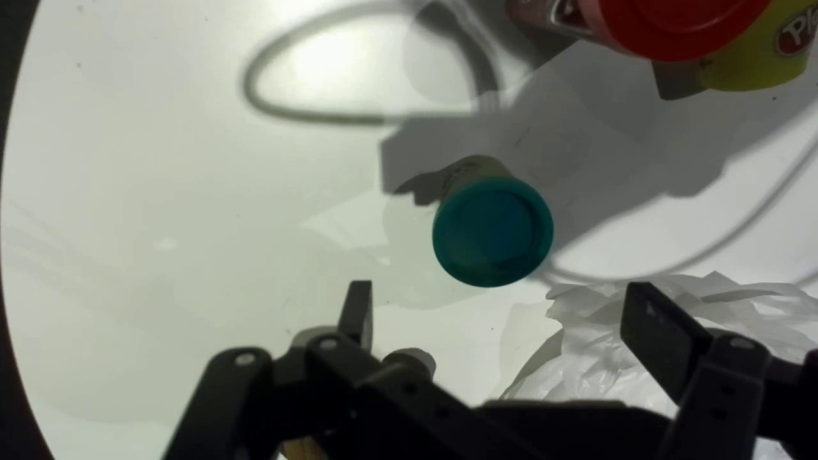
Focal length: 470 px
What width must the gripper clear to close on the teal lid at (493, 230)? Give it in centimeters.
5.1 centimeters
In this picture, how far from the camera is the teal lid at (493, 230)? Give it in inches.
7.8 inches
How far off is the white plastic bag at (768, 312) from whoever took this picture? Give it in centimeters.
26.1 centimeters
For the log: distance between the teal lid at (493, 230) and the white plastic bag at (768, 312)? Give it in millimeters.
181 millimeters
